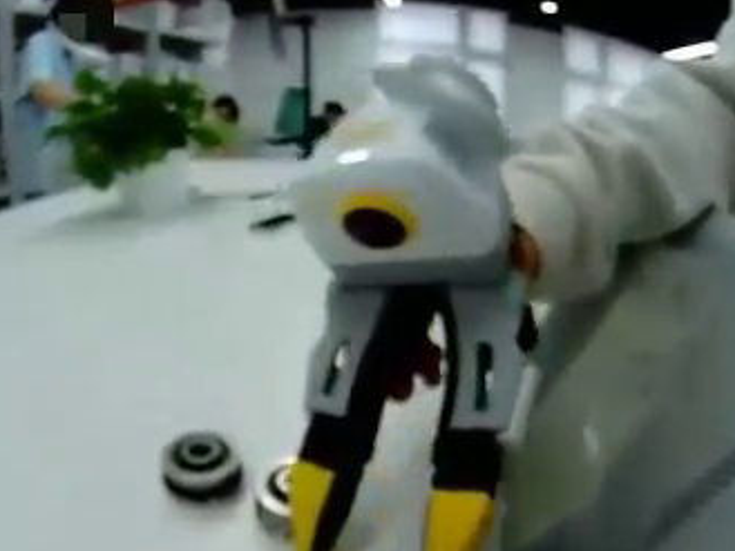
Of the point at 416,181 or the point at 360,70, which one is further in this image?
the point at 360,70

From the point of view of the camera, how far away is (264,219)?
784 mm

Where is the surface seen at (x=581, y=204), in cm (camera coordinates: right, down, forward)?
(12.4, -4.6, 25.3)

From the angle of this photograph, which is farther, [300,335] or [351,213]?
[300,335]

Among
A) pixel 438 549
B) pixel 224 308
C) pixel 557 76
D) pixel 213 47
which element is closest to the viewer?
pixel 438 549

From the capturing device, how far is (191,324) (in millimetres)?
400

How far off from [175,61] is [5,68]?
194.4 centimetres

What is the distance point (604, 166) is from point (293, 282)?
0.352 m

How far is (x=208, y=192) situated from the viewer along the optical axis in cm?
111.3

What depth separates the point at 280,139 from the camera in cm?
210.6

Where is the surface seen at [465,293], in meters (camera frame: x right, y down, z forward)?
(0.039, 0.006, 0.187)

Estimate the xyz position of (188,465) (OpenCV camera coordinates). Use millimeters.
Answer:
(-86, 91, 205)

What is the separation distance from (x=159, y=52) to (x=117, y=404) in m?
3.716

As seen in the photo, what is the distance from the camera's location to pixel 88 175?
776mm

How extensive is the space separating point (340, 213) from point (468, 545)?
0.403 feet

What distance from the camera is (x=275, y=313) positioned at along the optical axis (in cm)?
43.7

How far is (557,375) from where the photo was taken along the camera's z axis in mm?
330

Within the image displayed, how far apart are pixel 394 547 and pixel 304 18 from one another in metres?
2.360

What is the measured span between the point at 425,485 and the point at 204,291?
1.084ft

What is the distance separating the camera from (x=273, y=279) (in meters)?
0.525

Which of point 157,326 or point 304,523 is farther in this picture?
point 157,326

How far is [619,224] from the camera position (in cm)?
27.2

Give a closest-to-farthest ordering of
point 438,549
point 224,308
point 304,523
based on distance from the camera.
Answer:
point 438,549, point 304,523, point 224,308
